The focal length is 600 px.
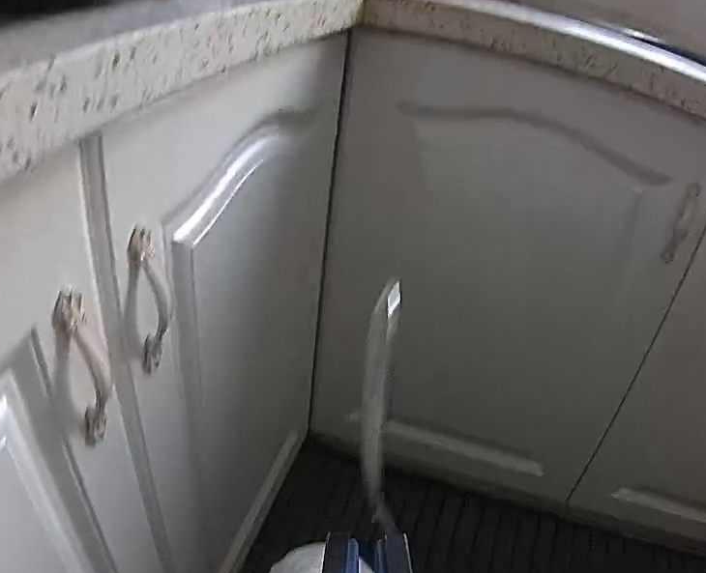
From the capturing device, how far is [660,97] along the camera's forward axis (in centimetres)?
55.6

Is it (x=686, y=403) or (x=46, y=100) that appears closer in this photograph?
(x=46, y=100)

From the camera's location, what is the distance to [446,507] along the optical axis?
0.95 metres

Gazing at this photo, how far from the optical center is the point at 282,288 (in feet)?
2.20

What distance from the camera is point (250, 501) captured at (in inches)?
29.63

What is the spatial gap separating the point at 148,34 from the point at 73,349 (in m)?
0.17

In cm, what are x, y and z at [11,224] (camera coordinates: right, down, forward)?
(-15.0, -3.4, 23.5)

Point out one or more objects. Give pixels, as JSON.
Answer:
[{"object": "metal spoon", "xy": [382, 381]}]

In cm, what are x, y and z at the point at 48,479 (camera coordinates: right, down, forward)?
(-17.7, 10.3, 29.9)

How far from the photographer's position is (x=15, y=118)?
19.8 cm

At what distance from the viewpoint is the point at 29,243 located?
0.25 meters

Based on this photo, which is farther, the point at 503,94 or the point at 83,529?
the point at 503,94

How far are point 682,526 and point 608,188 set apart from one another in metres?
0.60

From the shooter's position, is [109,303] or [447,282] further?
[447,282]

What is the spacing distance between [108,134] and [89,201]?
36 mm

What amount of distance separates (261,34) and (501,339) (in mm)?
547

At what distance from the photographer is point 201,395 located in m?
0.51

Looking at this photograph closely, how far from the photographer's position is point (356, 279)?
2.689ft
